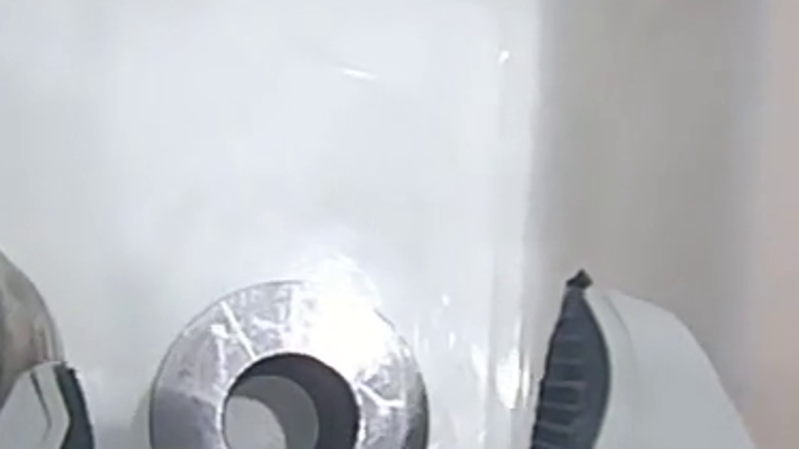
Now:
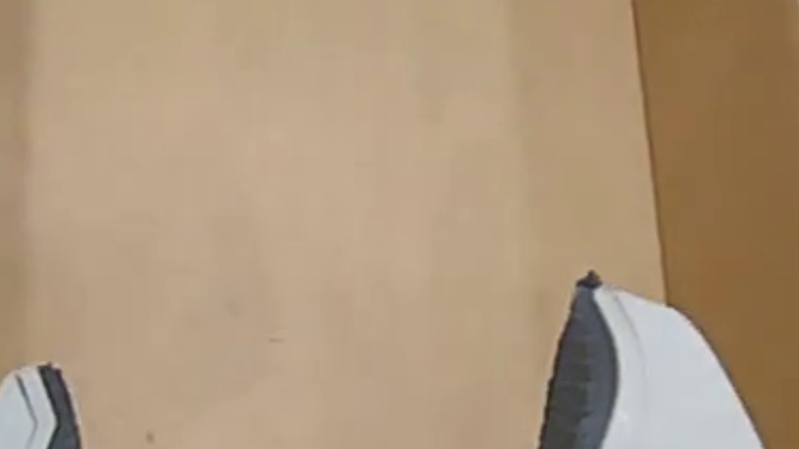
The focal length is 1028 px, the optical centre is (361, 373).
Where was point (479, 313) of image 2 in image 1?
out of view
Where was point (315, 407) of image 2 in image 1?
out of view
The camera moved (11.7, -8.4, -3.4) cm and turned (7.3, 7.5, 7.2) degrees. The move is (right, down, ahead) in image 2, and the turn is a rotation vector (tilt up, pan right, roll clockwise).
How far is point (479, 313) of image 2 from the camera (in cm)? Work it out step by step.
Same point in image 1: out of view, so can't triangulate
Depth by eye ≈ 28.9 cm
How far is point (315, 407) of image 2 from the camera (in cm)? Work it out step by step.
Same point in image 1: out of view, so can't triangulate
Depth by eye ≈ 27.2 cm
